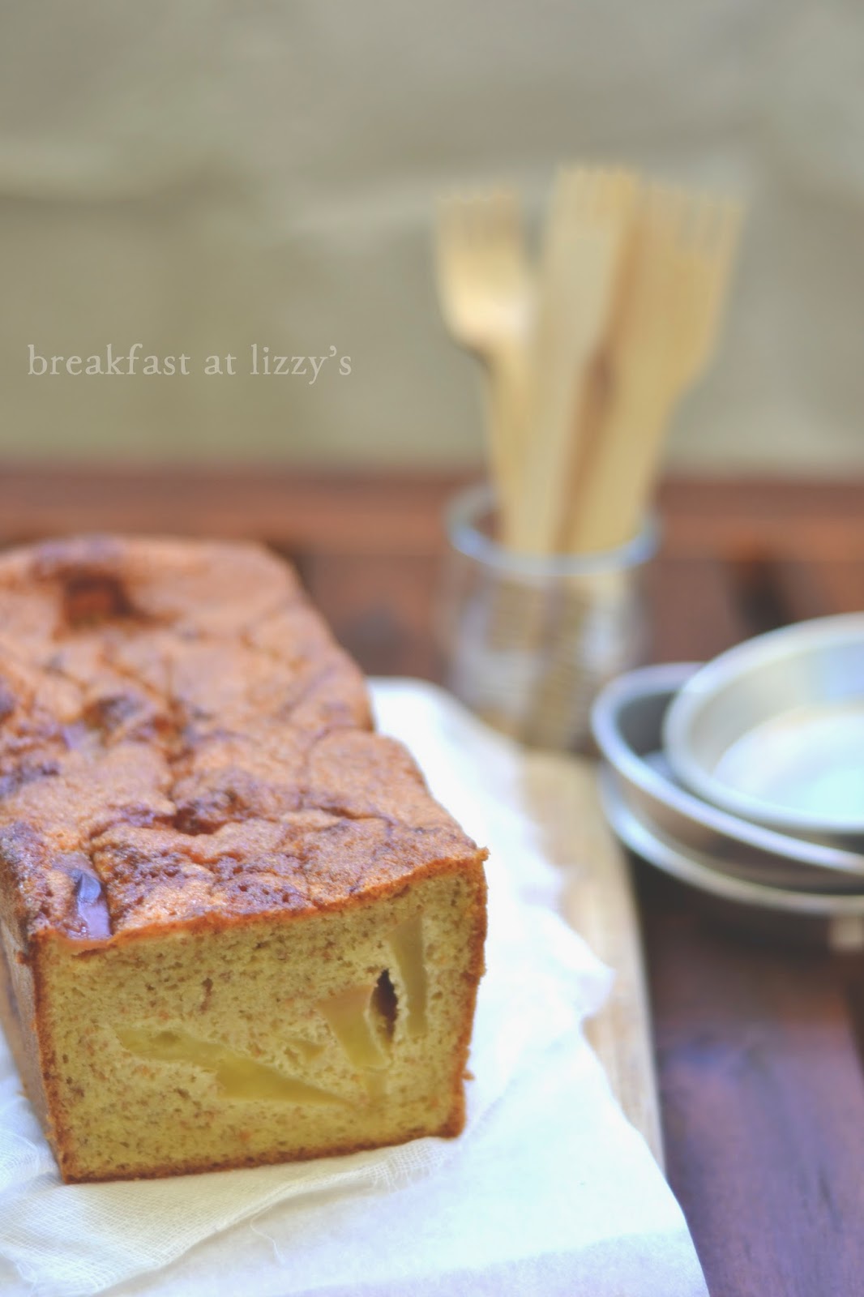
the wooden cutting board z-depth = 561mm
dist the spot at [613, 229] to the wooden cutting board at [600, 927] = 200mm
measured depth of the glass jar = 644mm
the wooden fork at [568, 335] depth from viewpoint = 621mm
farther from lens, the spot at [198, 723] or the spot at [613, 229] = the spot at [613, 229]
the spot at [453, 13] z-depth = 807mm
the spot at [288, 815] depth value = 496mm
